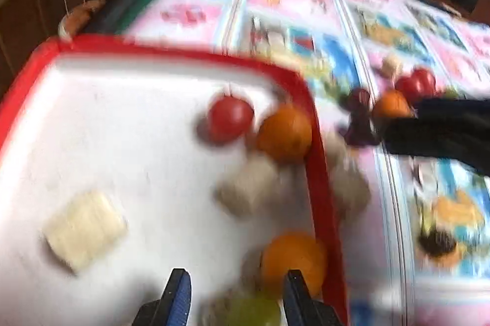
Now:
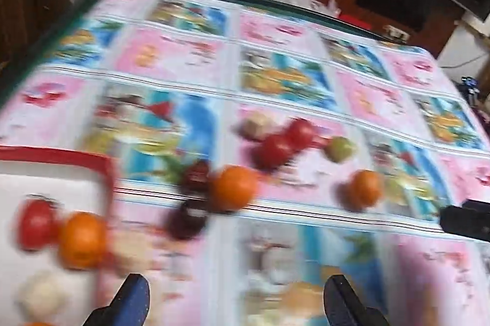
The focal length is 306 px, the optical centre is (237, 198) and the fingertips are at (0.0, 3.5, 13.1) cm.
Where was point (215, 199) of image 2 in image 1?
[380, 117]
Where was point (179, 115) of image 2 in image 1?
[323, 49]
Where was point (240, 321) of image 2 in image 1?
[411, 220]
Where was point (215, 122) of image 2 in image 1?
[353, 59]
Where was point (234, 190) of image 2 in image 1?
[397, 111]
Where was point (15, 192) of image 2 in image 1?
[182, 93]
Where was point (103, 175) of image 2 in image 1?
[286, 84]
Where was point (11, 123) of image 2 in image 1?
[157, 34]
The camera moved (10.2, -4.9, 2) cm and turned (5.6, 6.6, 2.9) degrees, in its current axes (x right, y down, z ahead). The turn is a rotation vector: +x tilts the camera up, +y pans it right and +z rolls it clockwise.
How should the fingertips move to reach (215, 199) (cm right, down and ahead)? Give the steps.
Match in image 1: (380, 117)
Lens distortion: too large to triangulate
Estimated depth ≈ 21.9 cm
Right of the camera = (x - centre x) × depth / focal length = (215 - 237) × 21.9 / 306 = -1.6 cm
Down from the camera = (y - centre y) × depth / focal length = (199 - 198) × 21.9 / 306 = 0.1 cm
From the fingertips = (right, down, depth) - fingertips = (-1.6, 0.1, 21.9) - (0.0, 3.5, 13.1) = (-1.6, -3.4, 8.8) cm
Between the fingers? no
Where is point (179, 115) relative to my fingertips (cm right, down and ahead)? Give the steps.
Match in image 1: (323, 49)
Lens distortion: too large to triangulate
Estimated depth ≈ 28.1 cm
Right of the camera ≈ -5.5 cm
Down from the camera ≈ -7.9 cm
From the fingertips = (right, down, depth) - fingertips = (-5.5, -7.9, 28.1) - (0.0, 3.5, 13.1) = (-5.5, -11.4, 15.0) cm
Between the fingers? no
